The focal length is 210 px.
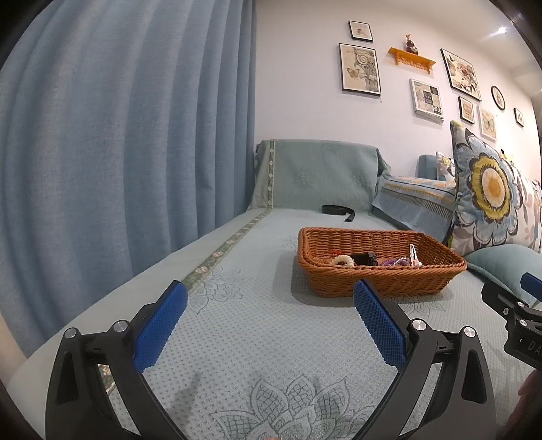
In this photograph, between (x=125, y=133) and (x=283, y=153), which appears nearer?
(x=125, y=133)

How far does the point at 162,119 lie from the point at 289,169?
88.6 cm

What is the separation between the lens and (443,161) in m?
0.969

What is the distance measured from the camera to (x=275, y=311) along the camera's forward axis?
0.832 feet

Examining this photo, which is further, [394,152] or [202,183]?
[394,152]

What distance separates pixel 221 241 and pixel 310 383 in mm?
464

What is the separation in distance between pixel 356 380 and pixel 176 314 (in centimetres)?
16.6

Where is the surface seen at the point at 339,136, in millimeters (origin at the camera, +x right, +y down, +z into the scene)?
(480, -607, 1307)

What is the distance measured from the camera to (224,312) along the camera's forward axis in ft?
0.823

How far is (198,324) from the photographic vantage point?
22.3 centimetres

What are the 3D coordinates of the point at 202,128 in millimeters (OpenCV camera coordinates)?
(-268, -376, 728)

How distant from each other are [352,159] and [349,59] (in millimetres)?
856

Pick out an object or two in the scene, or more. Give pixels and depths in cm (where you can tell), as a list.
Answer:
- cream hair tie [343,260]
- pink hair clip [414,256]: 30.1 cm
- blue curtain [119,135]: 34.4 cm
- brown wicker basket [379,278]: 24.3 cm
- black strap [337,211]
- dark clip [368,259]: 28.7 cm

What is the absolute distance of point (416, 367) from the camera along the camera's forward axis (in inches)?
1.59

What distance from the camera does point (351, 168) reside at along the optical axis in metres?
1.183

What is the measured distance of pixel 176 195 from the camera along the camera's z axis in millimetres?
644

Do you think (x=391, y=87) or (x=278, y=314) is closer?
(x=278, y=314)

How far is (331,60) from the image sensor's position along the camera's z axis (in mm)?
1169
